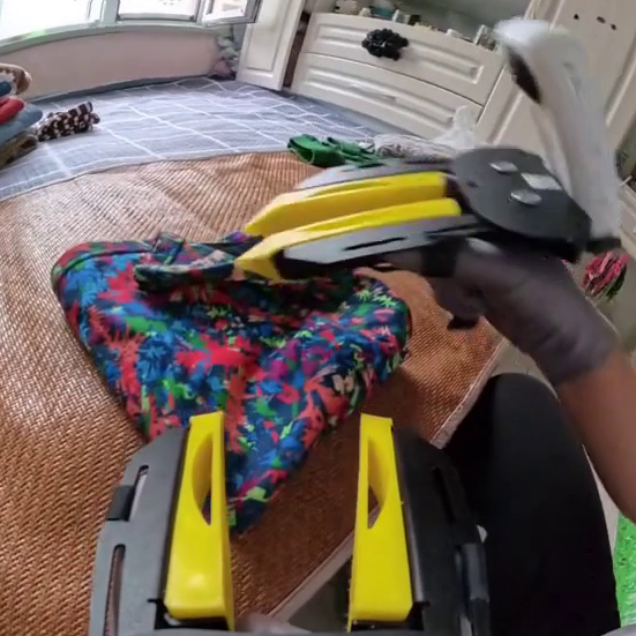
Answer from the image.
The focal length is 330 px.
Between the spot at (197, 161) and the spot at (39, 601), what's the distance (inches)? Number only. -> 41.7
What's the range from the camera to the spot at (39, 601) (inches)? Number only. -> 4.5
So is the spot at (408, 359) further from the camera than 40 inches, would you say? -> no
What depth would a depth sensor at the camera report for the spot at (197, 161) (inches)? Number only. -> 36.1
